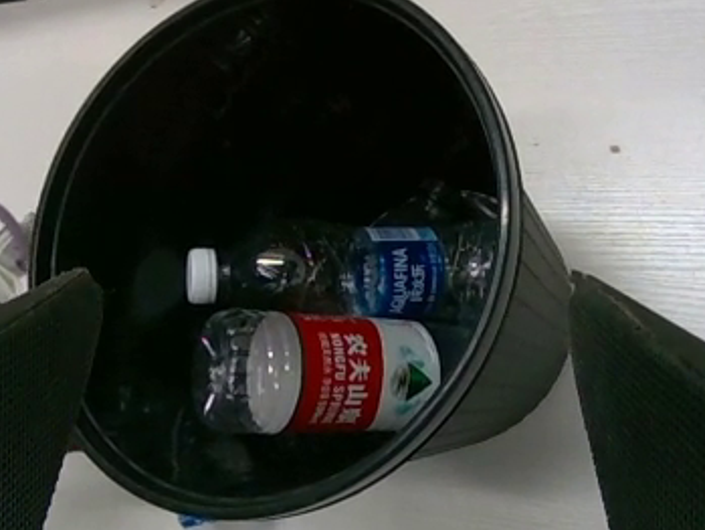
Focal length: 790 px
In this image, the depth of the point at 81,355 is roughly 14.6 cm.
From the camera's viewpoint, the farther of the point at 128,94 and the point at 457,322 is the point at 457,322.
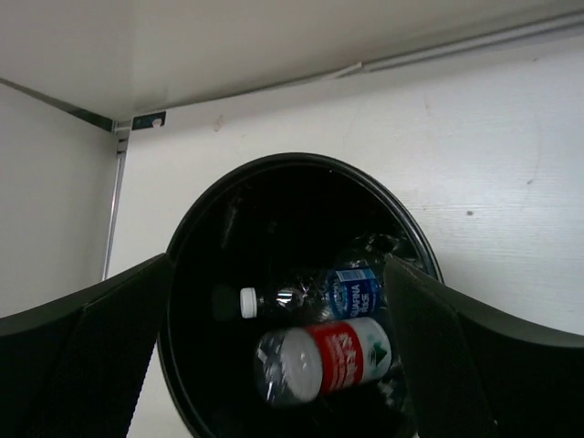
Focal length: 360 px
In this image, the depth of the point at 437,327 is roughly 9.7 cm.
From the camera's viewpoint, the farther of the point at 72,192 and the point at 569,146 is the point at 72,192.
